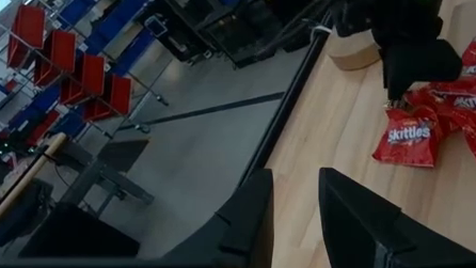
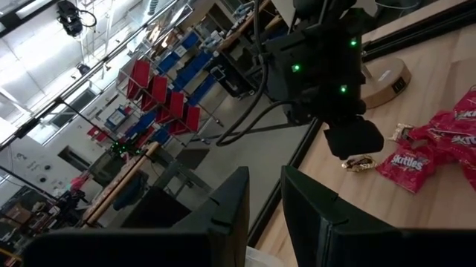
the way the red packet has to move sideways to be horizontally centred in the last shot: left.
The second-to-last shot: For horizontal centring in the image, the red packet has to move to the left.
